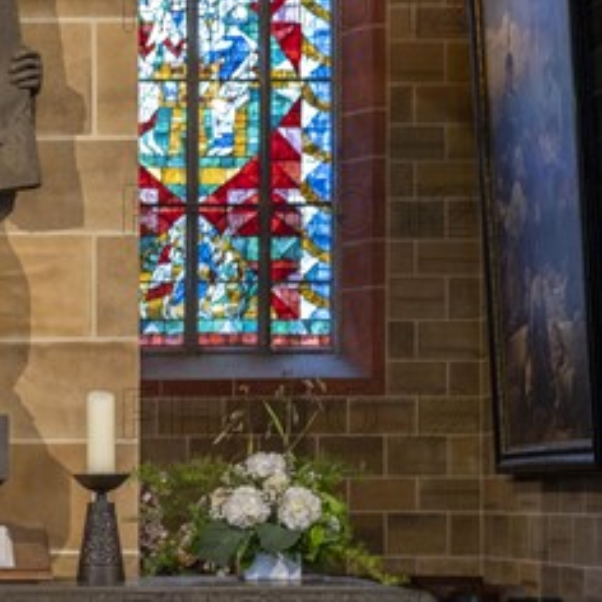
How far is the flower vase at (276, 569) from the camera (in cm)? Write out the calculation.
Opposite edges: (244, 571), (302, 573)
Physical size ≈ 15.9 cm
Size in the image = √((302 - 244)² + (573 - 571)²) = 58 px
Focal length ≈ 3140 px
Depth = focal length · physical size / size in the image = 3140 · 15.9 / 58 = 860.8 cm
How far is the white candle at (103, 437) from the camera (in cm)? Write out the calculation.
Opposite edges: (101, 390), (101, 473)
Physical size ≈ 22.4 cm
Size in the image = 473 - 390 = 83 px
Depth = focal length · physical size / size in the image = 3140 · 22.4 / 83 = 847.4 cm
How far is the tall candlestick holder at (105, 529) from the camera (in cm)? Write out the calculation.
Opposite edges: (101, 473), (101, 587)
Physical size ≈ 30.2 cm
Size in the image = 587 - 473 = 114 px
Depth = focal length · physical size / size in the image = 3140 · 30.2 / 114 = 831.8 cm
